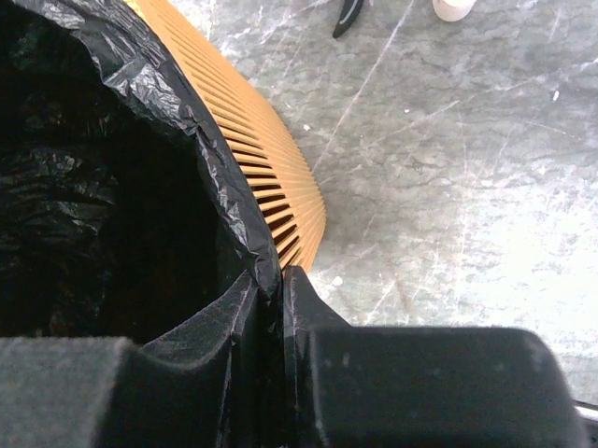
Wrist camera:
depth excess of pixel 539,74 over pixel 17,158 = 5.0 inches
pixel 569,341 depth (from camera) = 15.2 inches
camera depth of pixel 391,278 = 16.2 inches
lens-to-pixel 216,20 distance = 16.3 inches
depth to pixel 522,322 = 15.5 inches
lens-to-pixel 325,98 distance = 15.8 inches
